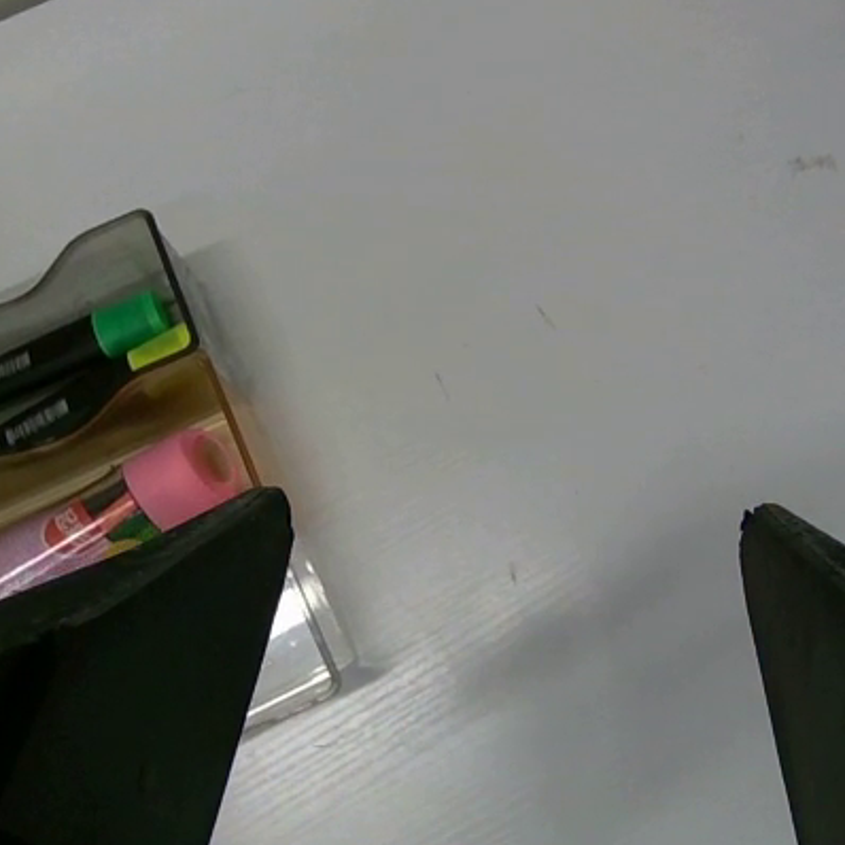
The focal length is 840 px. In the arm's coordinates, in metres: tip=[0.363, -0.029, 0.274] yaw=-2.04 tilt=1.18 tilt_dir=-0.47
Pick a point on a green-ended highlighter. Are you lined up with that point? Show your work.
Green-ended highlighter: pixel (77, 340)
Going straight down, the gripper lands at: (531, 615)
Error right in the picture ≈ -0.227 m
Error up in the picture ≈ 0.130 m
Picture right, in the arm's axes = (cos(yaw), sin(yaw)) = (cos(-2.04), sin(-2.04)) = (-0.452, -0.892)
Picture up, in the arm's axes = (-sin(yaw), cos(yaw)) = (0.892, -0.452)
Move = error right × picture right + error up × picture up = -0.227 × (-0.452, -0.892) + 0.130 × (0.892, -0.452) = (0.219, 0.144) m
Goal = tip + move = (0.363, -0.029) + (0.219, 0.144) = (0.582, 0.115) m
Distance to move = √(0.219² + 0.144²) = 0.262 m
Lined up (within 0.02 m)? 0.262 ≥ 0.02, so no
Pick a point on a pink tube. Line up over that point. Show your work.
Pink tube: pixel (98, 510)
Going straight down, the gripper lands at: (531, 615)
Error right in the picture ≈ -0.191 m
Error up in the picture ≈ 0.040 m
Picture right, in the arm's axes = (cos(yaw), sin(yaw)) = (cos(-2.04), sin(-2.04)) = (-0.452, -0.892)
Picture up, in the arm's axes = (-sin(yaw), cos(yaw)) = (0.892, -0.452)
Move = error right × picture right + error up × picture up = -0.191 × (-0.452, -0.892) + 0.040 × (0.892, -0.452) = (0.122, 0.152) m
Goal = tip + move = (0.363, -0.029) + (0.122, 0.152) = (0.485, 0.123) m
Distance to move = √(0.122² + 0.152²) = 0.195 m
Lined up to begin with (within 0.02 m)? 0.195 ≥ 0.02, so no
